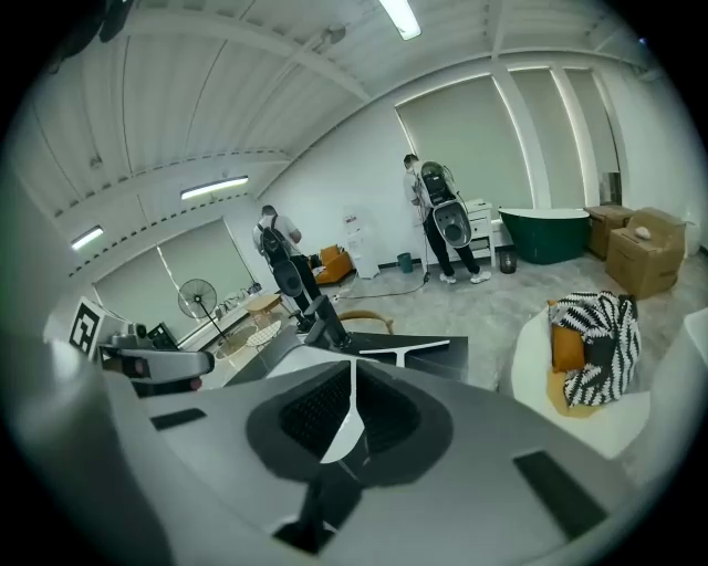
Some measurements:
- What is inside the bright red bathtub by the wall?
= The tub by the wall is dark green rather than red, and its contents can't be seen from here.
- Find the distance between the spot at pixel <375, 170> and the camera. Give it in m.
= 2.34
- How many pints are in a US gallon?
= There are 8 US pints in a US gallon.
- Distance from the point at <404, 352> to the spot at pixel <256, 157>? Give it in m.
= 3.35
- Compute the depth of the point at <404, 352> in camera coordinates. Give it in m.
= 0.41
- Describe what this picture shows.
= A fisheye view over a grey gripper shows a white-walled room where two people with gear on their backs stand among furniture and boxes.
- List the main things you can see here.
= In view are two people wearing backpack-like gear, a standing fan, a tub, cardboard boxes, a patterned cloth on a pale seat, window blinds, ceiling lights and part of the gripper.
